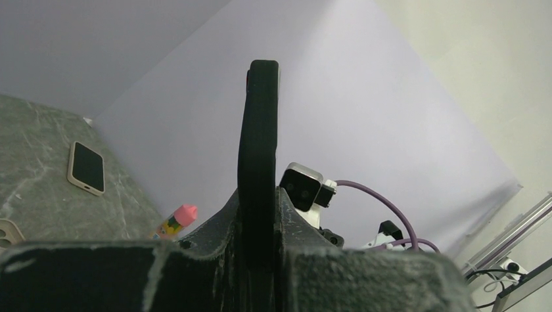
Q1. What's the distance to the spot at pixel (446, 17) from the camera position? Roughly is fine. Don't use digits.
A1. eighty-five centimetres

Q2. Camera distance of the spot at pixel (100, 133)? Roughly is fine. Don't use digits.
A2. eighty-four centimetres

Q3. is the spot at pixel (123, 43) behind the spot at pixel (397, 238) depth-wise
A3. yes

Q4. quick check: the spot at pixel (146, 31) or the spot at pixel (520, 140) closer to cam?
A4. the spot at pixel (146, 31)

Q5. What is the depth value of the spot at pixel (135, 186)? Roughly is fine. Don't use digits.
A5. seventy-five centimetres

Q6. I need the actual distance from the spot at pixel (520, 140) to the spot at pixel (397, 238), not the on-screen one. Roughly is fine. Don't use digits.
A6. sixty-nine centimetres

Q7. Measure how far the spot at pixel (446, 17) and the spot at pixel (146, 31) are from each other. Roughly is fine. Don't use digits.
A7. eighty-six centimetres

